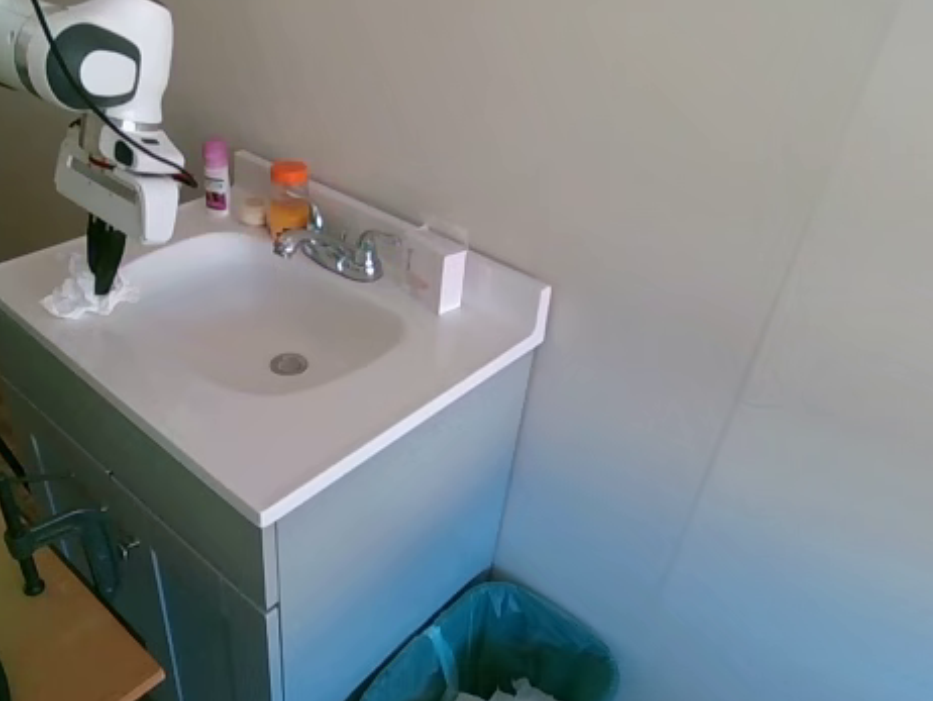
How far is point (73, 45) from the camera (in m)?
0.766
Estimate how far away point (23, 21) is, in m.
0.780
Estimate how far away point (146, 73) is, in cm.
86.1
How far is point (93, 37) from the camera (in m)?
0.777
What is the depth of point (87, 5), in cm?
80.4
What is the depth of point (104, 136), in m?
0.873
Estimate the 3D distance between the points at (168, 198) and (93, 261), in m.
0.152
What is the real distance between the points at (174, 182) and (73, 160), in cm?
15.8
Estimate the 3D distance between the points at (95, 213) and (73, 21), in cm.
24.2
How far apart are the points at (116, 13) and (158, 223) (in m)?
0.217
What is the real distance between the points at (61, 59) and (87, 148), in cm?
13.6
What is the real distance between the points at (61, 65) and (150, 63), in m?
0.116
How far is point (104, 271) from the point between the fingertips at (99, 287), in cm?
3.2
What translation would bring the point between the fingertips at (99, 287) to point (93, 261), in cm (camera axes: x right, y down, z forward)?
-0.1, -3.0, -1.9
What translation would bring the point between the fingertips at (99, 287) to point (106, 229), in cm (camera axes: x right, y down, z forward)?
2.3, -6.5, -4.6
